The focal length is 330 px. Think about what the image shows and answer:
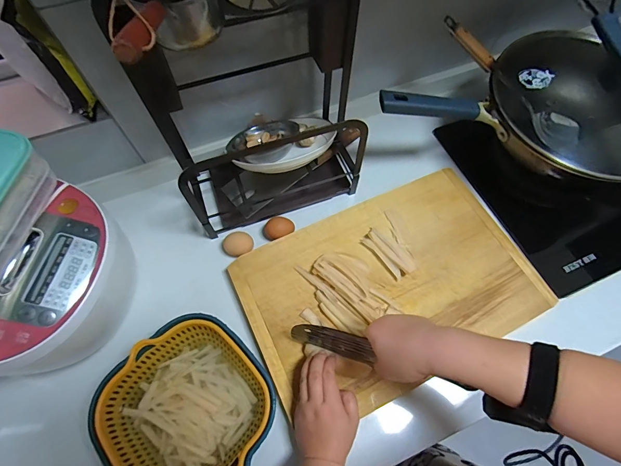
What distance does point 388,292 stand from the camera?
22.20 inches

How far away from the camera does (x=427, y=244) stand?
601 millimetres

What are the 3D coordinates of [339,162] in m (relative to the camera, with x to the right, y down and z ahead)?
(0.060, -0.146, 0.690)

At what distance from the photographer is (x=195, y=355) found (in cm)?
51.6

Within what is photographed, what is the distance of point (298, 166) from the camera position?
0.586 meters

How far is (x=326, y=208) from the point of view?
0.681m

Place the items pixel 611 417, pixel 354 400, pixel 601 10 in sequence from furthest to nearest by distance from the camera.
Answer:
pixel 601 10 → pixel 354 400 → pixel 611 417

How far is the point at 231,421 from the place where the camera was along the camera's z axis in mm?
476

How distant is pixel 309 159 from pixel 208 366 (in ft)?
1.227

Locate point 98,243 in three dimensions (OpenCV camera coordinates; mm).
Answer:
(-268, 13, 423)

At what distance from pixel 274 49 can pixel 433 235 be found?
0.508 m

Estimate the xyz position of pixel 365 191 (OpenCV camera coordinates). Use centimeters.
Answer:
(11.4, -8.5, 68.6)

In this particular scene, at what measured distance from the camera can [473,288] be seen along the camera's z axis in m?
0.566

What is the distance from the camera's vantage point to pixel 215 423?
47.1 centimetres

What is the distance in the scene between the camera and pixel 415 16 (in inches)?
26.42

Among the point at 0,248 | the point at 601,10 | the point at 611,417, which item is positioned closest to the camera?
the point at 611,417

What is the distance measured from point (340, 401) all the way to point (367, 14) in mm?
723

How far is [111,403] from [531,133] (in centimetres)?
84.4

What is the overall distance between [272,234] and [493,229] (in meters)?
0.408

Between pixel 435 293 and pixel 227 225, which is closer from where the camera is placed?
pixel 435 293

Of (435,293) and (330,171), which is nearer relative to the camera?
(435,293)

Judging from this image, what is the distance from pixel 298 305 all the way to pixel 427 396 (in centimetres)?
25.2

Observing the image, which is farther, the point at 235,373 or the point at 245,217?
the point at 245,217
